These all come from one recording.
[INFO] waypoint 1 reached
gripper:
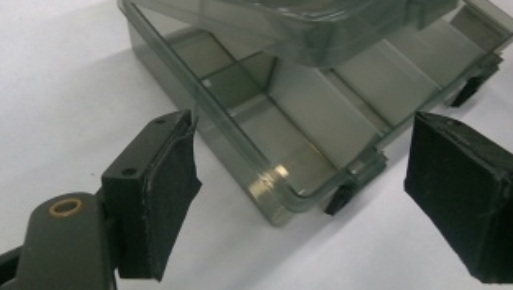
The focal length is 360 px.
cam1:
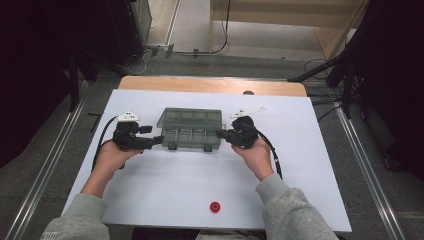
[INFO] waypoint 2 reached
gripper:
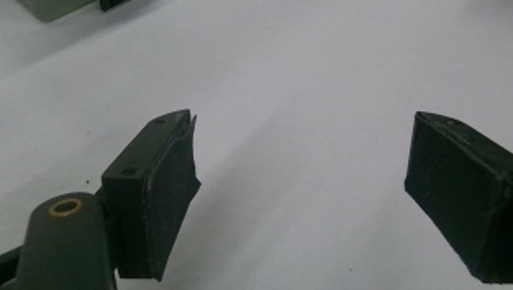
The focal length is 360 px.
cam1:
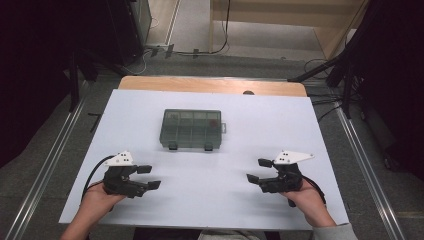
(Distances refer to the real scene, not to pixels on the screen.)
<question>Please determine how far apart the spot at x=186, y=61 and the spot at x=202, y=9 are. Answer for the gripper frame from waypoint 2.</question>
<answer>0.038 metres</answer>
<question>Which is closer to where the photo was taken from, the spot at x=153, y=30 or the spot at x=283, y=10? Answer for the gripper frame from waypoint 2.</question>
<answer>the spot at x=153, y=30</answer>
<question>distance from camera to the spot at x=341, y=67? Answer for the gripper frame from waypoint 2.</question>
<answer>0.194 metres</answer>
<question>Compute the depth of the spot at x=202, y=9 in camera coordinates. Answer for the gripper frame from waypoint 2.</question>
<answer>0.188 metres</answer>
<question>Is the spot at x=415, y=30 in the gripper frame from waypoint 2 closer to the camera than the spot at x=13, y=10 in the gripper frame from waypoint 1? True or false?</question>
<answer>false</answer>
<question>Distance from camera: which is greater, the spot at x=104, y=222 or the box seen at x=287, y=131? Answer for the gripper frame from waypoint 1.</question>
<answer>the box seen at x=287, y=131</answer>
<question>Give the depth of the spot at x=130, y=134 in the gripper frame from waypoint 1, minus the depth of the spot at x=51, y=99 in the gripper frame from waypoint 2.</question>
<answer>0.030 metres</answer>
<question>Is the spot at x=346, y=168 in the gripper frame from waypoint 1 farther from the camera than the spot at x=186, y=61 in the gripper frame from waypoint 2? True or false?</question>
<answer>false</answer>
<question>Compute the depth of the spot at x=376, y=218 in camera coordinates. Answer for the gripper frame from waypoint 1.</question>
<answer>0.174 metres</answer>
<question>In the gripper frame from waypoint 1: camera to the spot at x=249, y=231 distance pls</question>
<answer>0.160 metres</answer>
